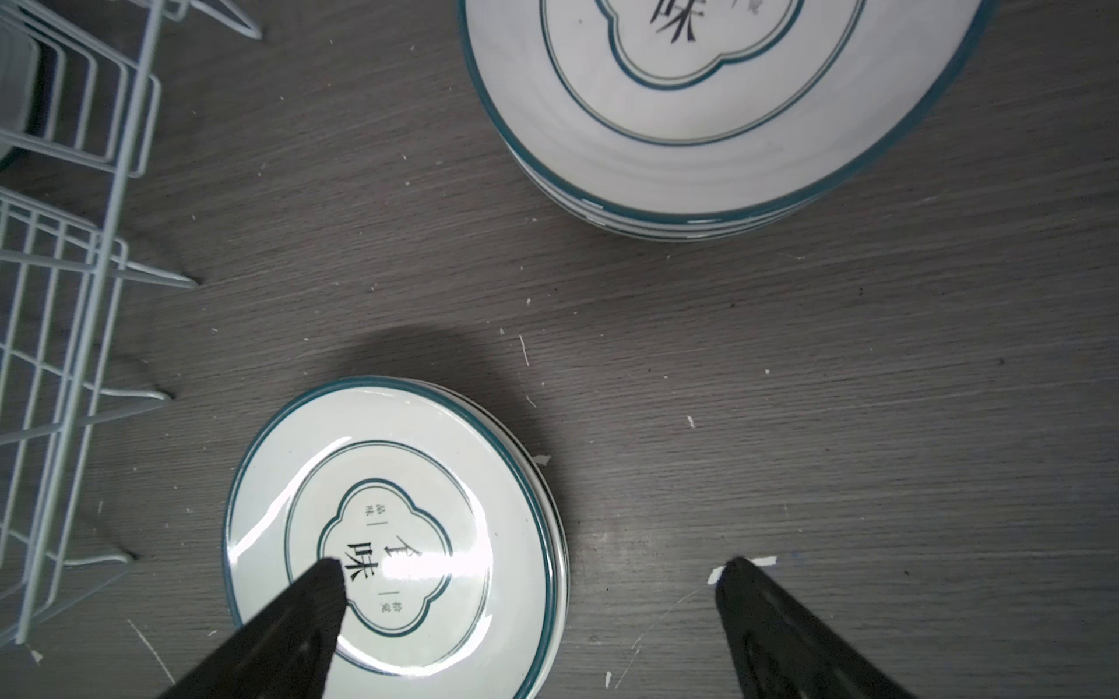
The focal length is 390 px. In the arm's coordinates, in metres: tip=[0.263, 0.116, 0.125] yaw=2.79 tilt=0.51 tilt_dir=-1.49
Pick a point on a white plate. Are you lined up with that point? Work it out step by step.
White plate: pixel (379, 479)
Where the gripper would land: (591, 456)
Gap right in the image ≈ -0.101 m
Gap up in the image ≈ -0.008 m
Image right, in the arm's axes = (cos(yaw), sin(yaw)) = (cos(2.79), sin(2.79)) = (-0.939, 0.344)
Image up, in the arm's axes = (-sin(yaw), cos(yaw)) = (-0.344, -0.939)
Move = gap right · image right + gap up · image up = -0.101 · (-0.939, 0.344) + (-0.008) · (-0.344, -0.939) = (0.098, -0.027) m
Goal = tip + move = (0.263, 0.116) + (0.098, -0.027) = (0.361, 0.089) m
Length of the move = √(0.098² + (-0.027)²) = 0.102 m
Lined up (within 0.02 m)? 0.102 ≥ 0.02, so no
